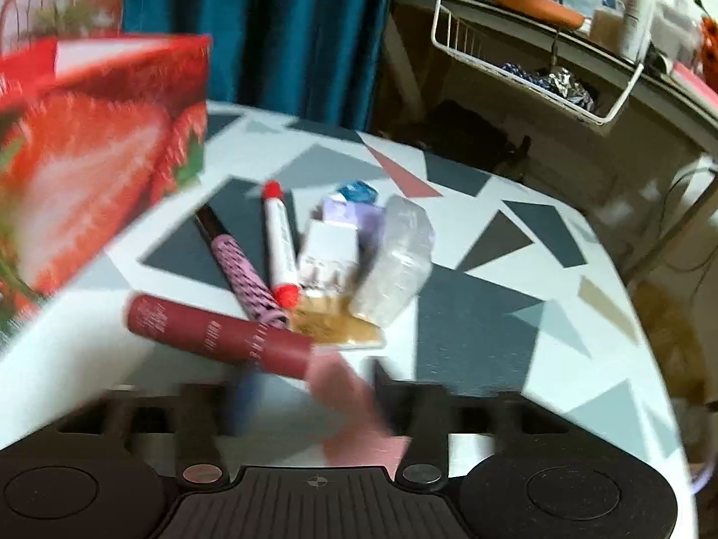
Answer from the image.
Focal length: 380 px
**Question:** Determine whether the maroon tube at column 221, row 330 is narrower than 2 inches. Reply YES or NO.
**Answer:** YES.

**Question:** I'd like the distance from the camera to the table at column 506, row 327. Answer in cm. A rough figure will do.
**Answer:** 25

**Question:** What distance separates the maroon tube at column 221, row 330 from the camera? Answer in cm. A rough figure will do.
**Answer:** 18

